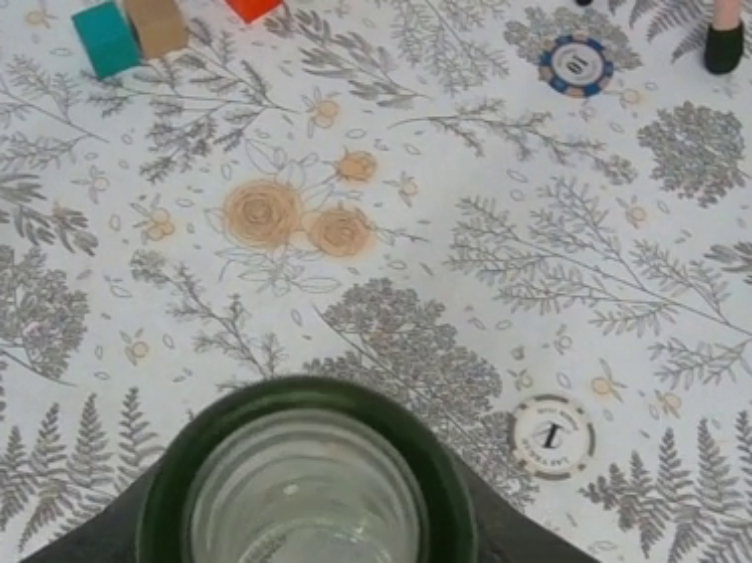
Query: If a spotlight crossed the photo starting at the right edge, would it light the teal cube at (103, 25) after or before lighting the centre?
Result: After
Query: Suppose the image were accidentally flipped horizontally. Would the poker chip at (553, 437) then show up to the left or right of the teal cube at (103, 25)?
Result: Left
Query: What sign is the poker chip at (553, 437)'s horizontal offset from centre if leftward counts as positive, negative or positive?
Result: Negative
